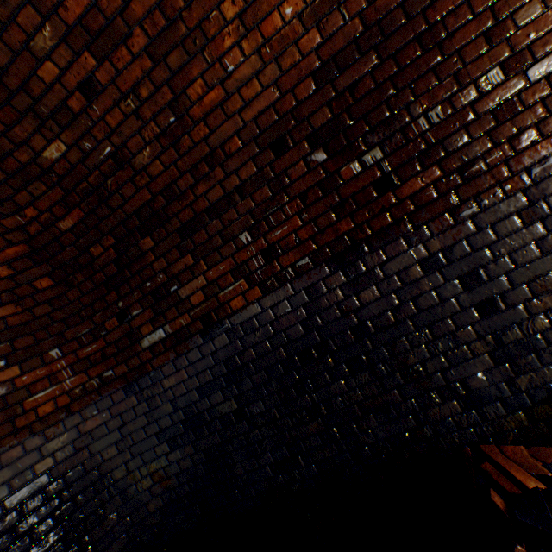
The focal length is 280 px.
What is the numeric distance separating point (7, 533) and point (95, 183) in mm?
2404

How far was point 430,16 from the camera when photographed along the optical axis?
1487 millimetres

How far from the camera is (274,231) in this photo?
6.20 feet

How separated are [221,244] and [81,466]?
2.10 m

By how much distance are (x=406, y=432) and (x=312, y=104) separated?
214 centimetres

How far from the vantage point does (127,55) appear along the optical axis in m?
1.63

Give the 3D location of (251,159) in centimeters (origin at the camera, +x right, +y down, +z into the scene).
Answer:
(-16, -77, 183)

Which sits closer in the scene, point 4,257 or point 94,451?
point 4,257

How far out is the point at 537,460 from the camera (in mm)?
1500

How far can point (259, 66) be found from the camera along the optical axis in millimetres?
1650

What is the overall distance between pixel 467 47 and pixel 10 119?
2756mm

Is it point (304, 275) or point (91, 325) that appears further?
point (91, 325)

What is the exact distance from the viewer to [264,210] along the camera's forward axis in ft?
6.17

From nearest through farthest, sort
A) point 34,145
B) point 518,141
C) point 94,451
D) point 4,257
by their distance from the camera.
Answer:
point 518,141
point 34,145
point 4,257
point 94,451

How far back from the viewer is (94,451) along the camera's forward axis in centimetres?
227

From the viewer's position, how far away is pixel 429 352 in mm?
1702

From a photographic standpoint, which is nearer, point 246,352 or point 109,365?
point 246,352

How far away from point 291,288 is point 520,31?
184 centimetres

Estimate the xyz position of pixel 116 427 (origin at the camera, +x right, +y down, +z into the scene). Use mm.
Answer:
(-1350, 1277, 2328)

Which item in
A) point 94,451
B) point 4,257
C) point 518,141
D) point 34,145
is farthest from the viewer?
point 94,451

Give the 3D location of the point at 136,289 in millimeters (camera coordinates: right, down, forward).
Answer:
(-1119, 107, 2217)

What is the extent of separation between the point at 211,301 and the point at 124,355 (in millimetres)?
960

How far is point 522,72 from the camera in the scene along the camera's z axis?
4.77ft
